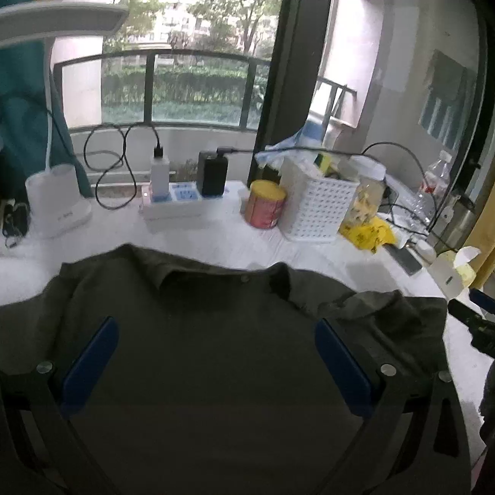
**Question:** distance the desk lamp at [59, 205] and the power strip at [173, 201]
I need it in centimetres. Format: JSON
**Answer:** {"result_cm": 19.0}

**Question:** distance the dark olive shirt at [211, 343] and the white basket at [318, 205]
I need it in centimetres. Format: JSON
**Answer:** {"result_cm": 23.5}

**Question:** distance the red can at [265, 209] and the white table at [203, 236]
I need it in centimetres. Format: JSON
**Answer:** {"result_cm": 10.2}

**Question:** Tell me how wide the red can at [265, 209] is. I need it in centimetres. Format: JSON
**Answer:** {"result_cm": 5.5}

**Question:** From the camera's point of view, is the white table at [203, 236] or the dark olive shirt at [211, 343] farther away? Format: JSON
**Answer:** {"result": "white table"}

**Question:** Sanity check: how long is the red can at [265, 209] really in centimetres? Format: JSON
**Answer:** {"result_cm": 7.8}

